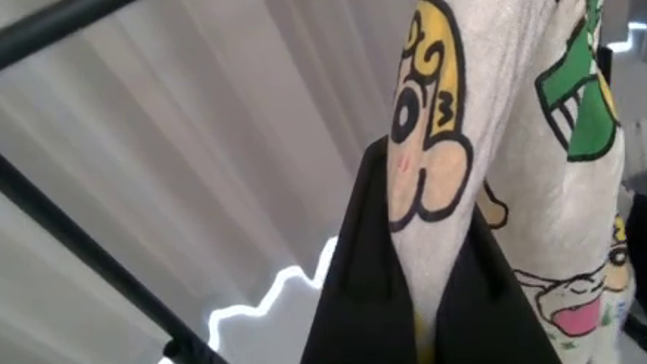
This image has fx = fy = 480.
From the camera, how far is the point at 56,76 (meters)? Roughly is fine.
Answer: approx. 1.0 metres
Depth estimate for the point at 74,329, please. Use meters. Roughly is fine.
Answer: approx. 1.3 metres
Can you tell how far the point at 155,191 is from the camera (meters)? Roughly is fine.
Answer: approx. 1.3 metres
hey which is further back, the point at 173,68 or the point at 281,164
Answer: the point at 281,164
